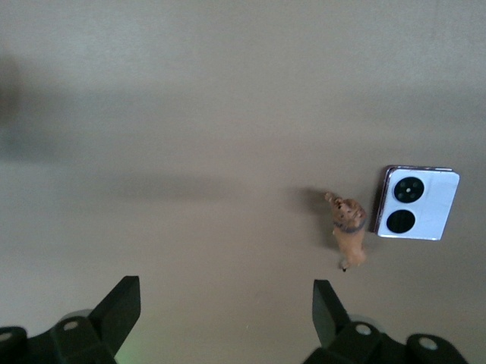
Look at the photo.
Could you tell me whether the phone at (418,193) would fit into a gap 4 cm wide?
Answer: No.
